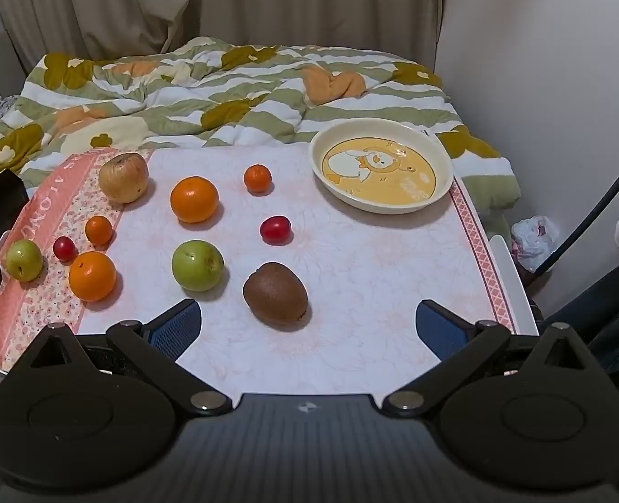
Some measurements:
> Let me know the depth of the cloth-covered table seen at x=370, y=269.
37.0 cm
> Can you tell me whether the empty bowl seen at x=382, y=166 or the point at x=52, y=10 is closer to the camera?
The empty bowl seen at x=382, y=166
> Which is farther away in this picture, the point at x=219, y=110 or the kiwi seen at x=274, y=291?
The point at x=219, y=110
> Find the real distance, not the image one, between the point at x=417, y=192 and the cloth-covered table seen at x=370, y=269.
14.5 cm
> what is distance of the point at x=260, y=331 to the camera
32.2 cm
